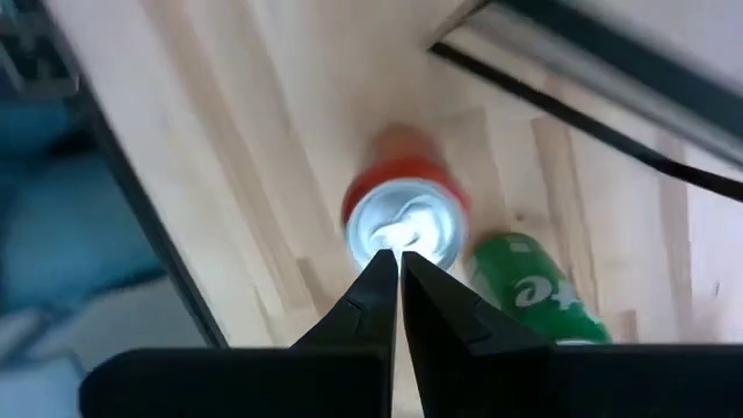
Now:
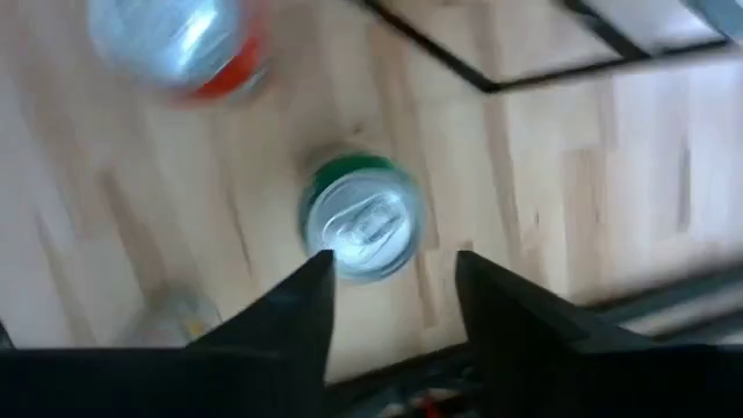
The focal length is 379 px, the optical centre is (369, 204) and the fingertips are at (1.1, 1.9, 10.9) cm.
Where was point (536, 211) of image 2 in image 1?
[717, 284]
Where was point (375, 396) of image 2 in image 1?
out of view
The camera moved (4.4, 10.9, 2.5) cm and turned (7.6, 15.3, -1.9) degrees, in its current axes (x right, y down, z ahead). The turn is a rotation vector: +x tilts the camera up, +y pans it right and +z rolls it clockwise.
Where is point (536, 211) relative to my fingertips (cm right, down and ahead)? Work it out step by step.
Same point in image 1: (717, 284)
Lens distortion: small
Without the rotation = (717, 284) rotated by (-7.6, -15.3, 1.9) degrees = (569, 328)
Parallax in y = 328 − 211 = 117 px
Pixels from centre = 328 − 204 = 124 px
Depth = (focal length × move down − pixels from centre × move ahead) ÷ parallax = (379 × 10.9 − 124 × 2.5) ÷ 117 = (4131.1 − 310) ÷ 117 = 3821.1 ÷ 117 = 32.7 cm
Right of the camera = (x − centre x) × depth ÷ focal length = (536 − 369) × 32.7 ÷ 379 = 14.4 cm
Down from the camera = (y − centre y) × depth ÷ focal length = (211 − 204) × 32.7 ÷ 379 = 0.6 cm
From the fingertips = (right, down, depth) − fingertips = (14.4, 0.6, 32.7) − (1.1, 1.9, 10.9) = (13.3, -1.3, 21.8) cm
Is that point where the fingertips would close? no
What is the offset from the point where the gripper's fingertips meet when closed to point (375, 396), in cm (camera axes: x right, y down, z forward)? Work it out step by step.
Same point in image 1: out of view, so can't triangulate
Depth ≈ 30.9 cm
Right of the camera = (x − centre x) × depth ÷ focal length = (375 − 369) × 30.9 ÷ 379 = 0.5 cm
Down from the camera = (y − centre y) × depth ÷ focal length = (396 − 204) × 30.9 ÷ 379 = 15.7 cm
From the fingertips = (right, down, depth) − fingertips = (0.5, 15.7, 30.9) − (1.1, 1.9, 10.9) = (-0.6, 13.8, 20.0) cm
Is that point where the fingertips would close? no
